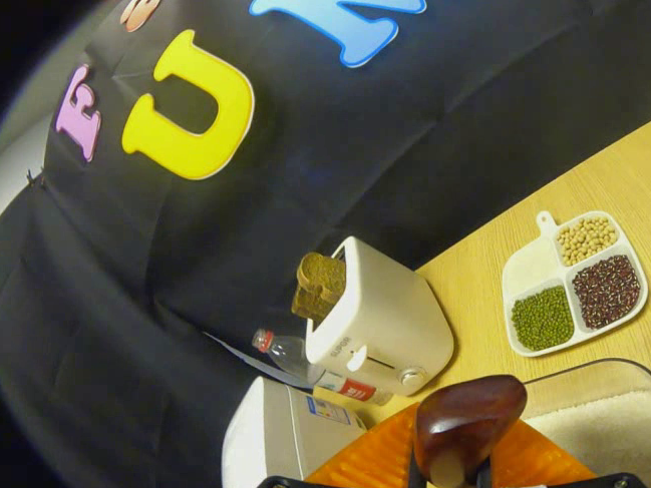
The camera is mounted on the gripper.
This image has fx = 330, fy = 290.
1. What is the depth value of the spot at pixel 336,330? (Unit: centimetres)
33.8 centimetres
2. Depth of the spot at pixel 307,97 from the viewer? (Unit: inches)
19.7 inches
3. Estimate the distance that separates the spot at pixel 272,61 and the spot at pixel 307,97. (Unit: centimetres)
10.8 centimetres
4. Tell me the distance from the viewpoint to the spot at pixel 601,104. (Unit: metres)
0.335 metres
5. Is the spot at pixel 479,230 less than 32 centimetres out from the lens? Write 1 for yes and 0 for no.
0
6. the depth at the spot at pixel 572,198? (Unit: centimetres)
31.7 centimetres
